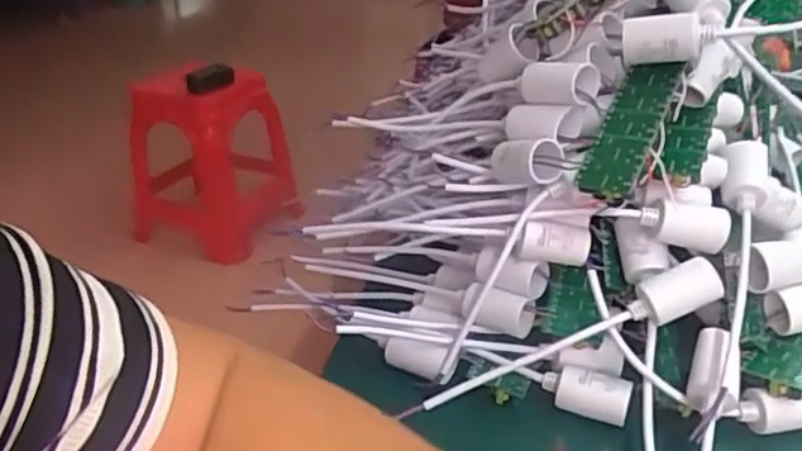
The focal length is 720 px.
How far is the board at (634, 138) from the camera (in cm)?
44.9
